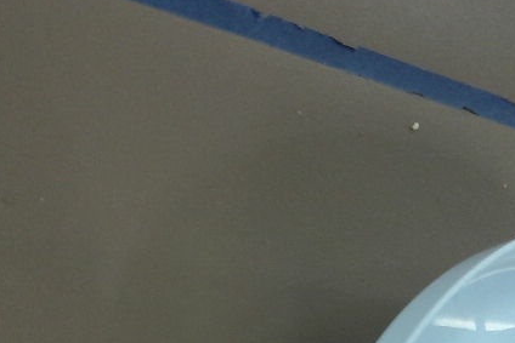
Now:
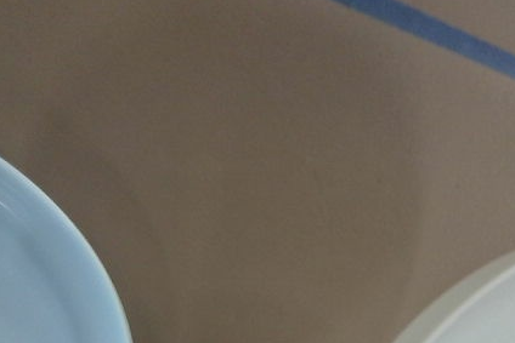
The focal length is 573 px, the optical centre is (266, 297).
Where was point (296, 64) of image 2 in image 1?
out of view
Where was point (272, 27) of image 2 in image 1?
out of view
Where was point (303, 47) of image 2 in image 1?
out of view
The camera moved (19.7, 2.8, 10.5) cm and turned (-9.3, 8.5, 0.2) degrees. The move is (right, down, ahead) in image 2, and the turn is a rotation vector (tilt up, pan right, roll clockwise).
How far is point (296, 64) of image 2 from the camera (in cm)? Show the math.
Same point in image 1: out of view, so can't triangulate
Depth ≈ 21.1 cm
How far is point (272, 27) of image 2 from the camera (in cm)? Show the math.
Same point in image 1: out of view, so can't triangulate
Depth ≈ 20.2 cm
